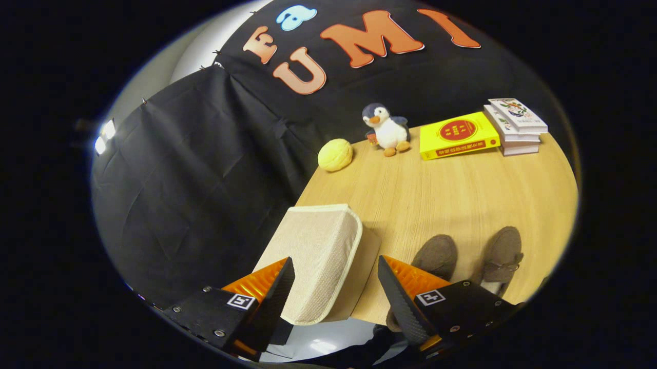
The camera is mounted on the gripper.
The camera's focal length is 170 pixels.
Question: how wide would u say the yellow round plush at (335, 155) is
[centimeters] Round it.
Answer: 17 cm.

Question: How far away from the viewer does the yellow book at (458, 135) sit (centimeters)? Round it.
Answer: 39 cm.

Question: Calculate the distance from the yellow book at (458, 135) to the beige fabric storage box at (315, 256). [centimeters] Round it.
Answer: 54 cm.

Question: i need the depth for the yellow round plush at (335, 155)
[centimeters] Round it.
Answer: 69 cm.

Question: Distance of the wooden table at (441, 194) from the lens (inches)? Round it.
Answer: 15 in.

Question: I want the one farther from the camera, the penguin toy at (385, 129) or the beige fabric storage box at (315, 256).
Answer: The penguin toy.

